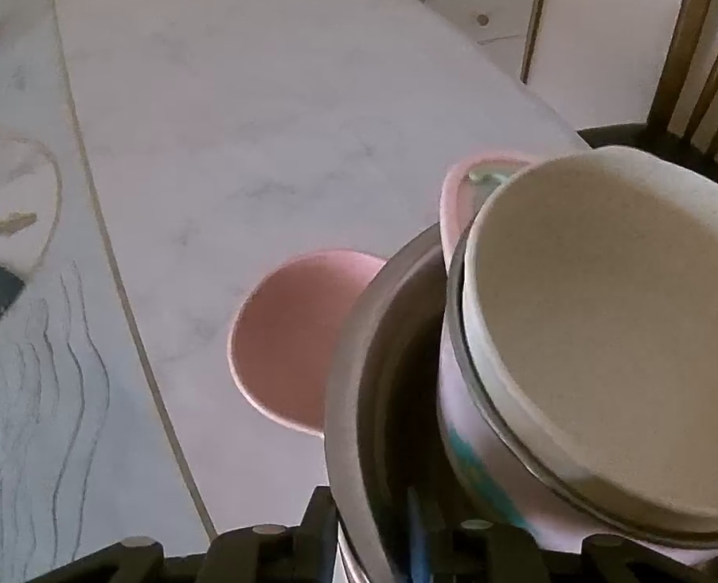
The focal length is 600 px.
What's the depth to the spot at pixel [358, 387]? Somewhere near 6.0 in.
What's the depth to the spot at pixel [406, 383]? Somewhere near 6.3 in.
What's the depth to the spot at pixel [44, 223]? Somewhere near 13.2 in.
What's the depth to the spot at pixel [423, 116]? Somewhere near 15.2 in.
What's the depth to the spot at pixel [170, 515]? Somewhere near 9.0 in.
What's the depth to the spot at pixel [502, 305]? Somewhere near 5.2 in.
